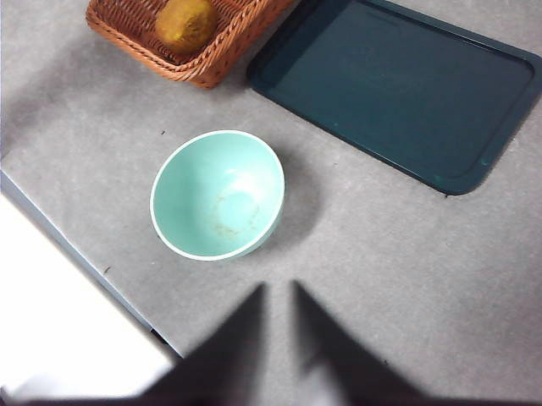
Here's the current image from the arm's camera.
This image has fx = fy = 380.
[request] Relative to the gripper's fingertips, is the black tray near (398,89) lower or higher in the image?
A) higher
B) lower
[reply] A
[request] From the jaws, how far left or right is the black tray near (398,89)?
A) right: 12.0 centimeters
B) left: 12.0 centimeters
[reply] A
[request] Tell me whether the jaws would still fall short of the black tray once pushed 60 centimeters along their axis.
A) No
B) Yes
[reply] A
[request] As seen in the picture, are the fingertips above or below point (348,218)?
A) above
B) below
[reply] B
